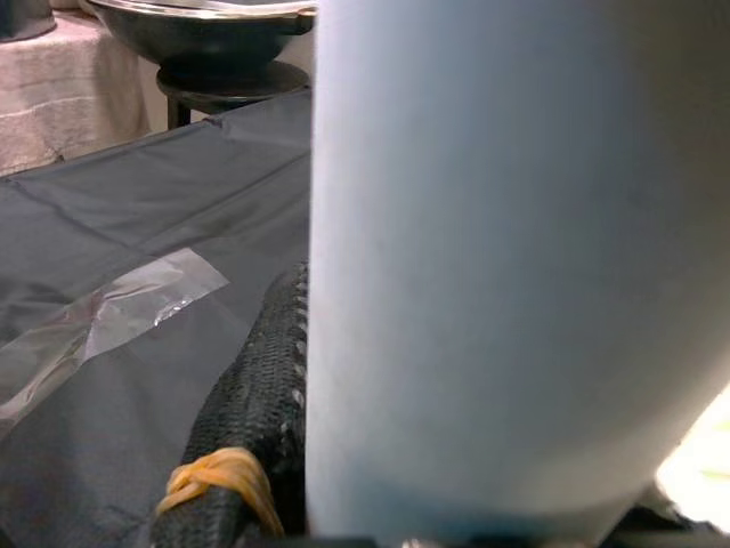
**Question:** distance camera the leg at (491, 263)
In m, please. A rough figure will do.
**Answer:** About 0.05 m.

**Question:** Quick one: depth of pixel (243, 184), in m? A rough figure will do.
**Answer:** About 0.49 m.

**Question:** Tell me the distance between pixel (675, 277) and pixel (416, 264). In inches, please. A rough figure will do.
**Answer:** About 1 in.

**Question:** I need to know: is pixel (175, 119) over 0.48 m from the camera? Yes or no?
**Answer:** Yes.

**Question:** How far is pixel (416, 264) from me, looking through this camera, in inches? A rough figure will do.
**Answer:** About 2 in.

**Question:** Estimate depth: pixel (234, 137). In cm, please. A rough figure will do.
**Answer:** About 59 cm.

